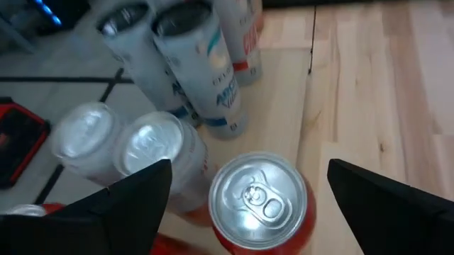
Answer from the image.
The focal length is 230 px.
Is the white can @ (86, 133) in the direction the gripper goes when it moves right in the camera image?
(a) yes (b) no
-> b
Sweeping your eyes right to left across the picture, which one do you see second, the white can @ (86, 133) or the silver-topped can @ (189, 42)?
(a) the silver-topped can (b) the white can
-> b
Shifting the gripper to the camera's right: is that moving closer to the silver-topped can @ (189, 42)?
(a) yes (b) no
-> b
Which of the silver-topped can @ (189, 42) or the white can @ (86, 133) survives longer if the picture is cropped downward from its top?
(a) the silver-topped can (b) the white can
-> b
